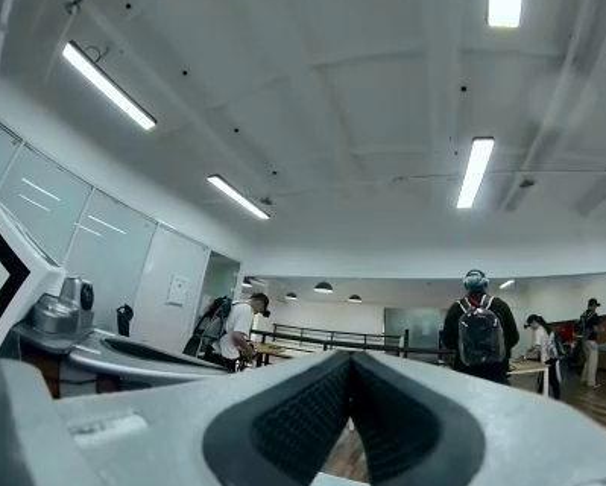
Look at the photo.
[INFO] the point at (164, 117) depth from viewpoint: 2.91 m
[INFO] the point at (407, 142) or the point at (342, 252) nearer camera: the point at (407, 142)
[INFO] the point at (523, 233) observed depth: 2.72 m
